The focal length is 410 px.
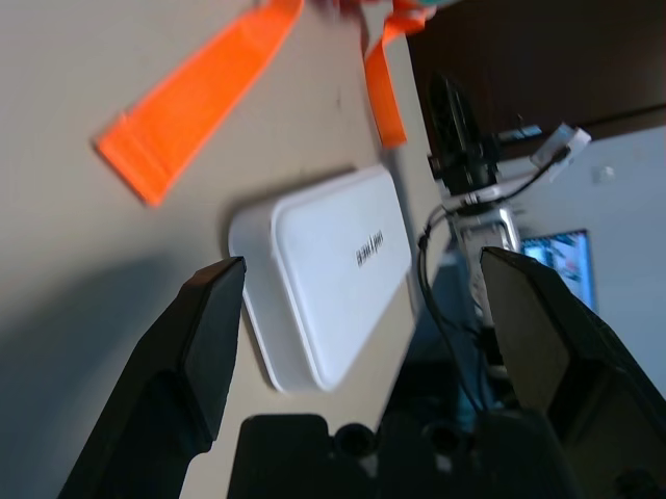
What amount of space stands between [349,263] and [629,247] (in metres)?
2.998

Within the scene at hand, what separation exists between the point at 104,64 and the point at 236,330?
92mm

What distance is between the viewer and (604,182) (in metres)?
2.563

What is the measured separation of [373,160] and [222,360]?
31.3 centimetres

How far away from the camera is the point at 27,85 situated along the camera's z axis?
10.6 cm

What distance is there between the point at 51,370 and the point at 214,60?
0.137 metres

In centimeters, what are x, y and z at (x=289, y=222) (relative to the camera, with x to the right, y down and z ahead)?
(-1.9, -1.1, 17.4)

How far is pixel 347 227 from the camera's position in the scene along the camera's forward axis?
0.229 meters

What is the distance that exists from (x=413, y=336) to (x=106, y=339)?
13.89 inches

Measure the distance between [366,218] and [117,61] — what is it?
0.162 meters

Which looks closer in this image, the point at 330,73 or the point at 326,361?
the point at 326,361

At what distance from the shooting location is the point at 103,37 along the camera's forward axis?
5.03 inches

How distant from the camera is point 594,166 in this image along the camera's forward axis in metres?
2.564

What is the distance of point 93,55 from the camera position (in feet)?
0.406

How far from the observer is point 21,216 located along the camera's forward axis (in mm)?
101

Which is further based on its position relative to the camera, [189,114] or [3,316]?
[189,114]

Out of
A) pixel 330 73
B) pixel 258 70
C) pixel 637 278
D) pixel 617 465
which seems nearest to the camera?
pixel 617 465

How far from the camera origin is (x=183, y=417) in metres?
0.082

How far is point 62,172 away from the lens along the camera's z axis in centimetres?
11.2

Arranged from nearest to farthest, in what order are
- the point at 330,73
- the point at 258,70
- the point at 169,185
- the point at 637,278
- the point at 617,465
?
1. the point at 617,465
2. the point at 169,185
3. the point at 258,70
4. the point at 330,73
5. the point at 637,278

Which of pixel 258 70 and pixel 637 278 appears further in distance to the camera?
pixel 637 278

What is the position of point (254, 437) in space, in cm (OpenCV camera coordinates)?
(-1.2, 2.9, 6.3)

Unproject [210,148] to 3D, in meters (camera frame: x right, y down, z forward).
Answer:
(-0.051, -0.042, 0.170)
